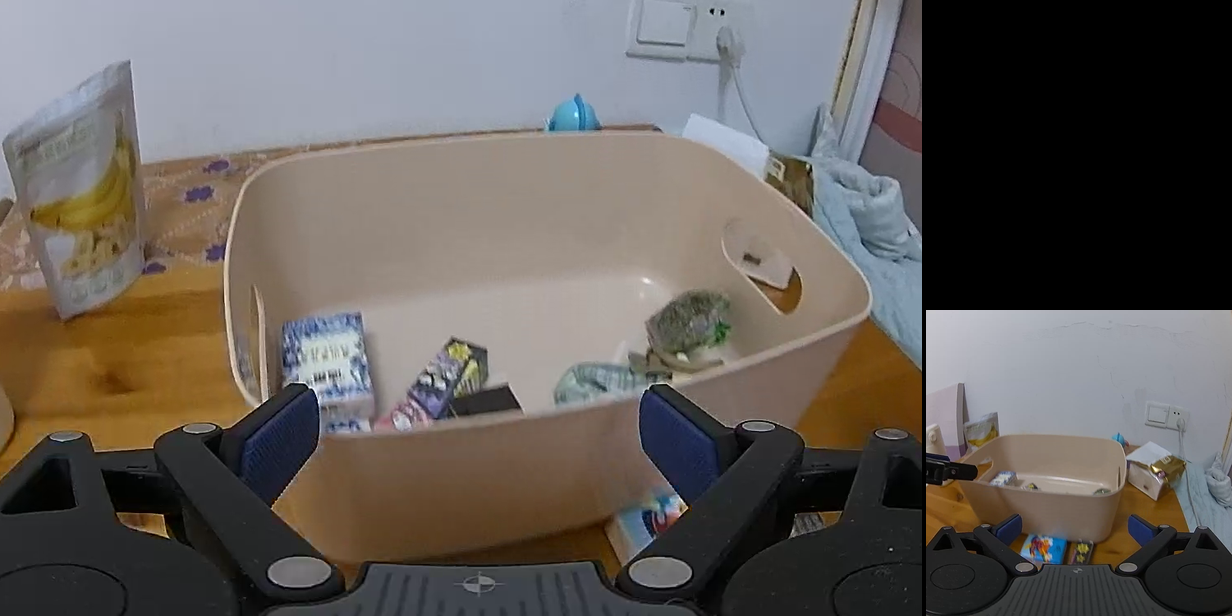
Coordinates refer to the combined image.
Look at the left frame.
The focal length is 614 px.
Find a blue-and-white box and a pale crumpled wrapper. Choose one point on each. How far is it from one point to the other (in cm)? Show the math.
Blue-and-white box: at (325, 359), depth ≈ 31.3 cm
Pale crumpled wrapper: at (589, 377), depth ≈ 33.5 cm
Offset across the image ≈ 14.3 cm
Depth offset = 33.5 - 31.3 = 2.2 cm
Distance = √(offset across the image² + depth offset²) = √(14.3² + 2.2²) = 14.5 cm
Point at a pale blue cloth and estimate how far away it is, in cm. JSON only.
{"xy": [883, 235], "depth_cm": 61.0}
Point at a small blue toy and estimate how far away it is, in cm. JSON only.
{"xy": [573, 115], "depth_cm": 58.3}
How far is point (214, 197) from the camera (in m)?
0.52
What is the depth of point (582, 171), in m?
0.40
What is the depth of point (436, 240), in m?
0.39
